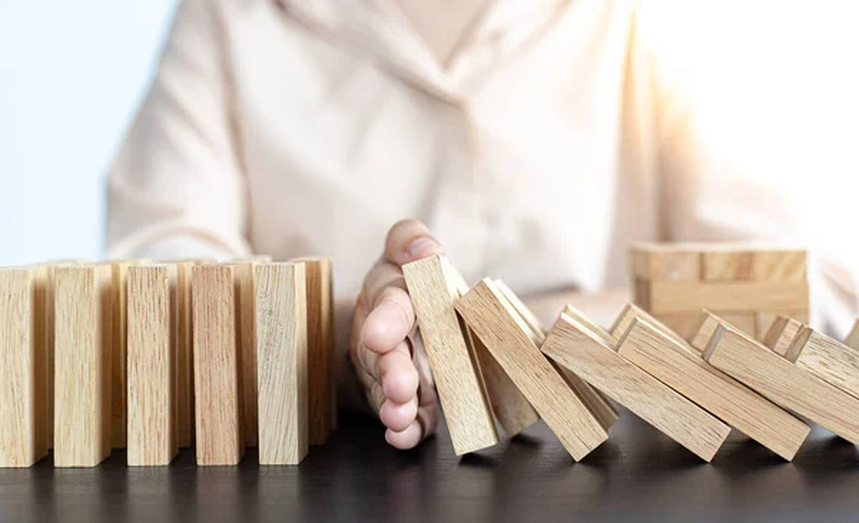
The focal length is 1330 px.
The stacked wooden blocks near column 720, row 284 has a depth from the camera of 24.3 inches.
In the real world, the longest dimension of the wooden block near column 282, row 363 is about 2.7 inches.
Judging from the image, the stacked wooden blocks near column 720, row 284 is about 3.2 inches long.
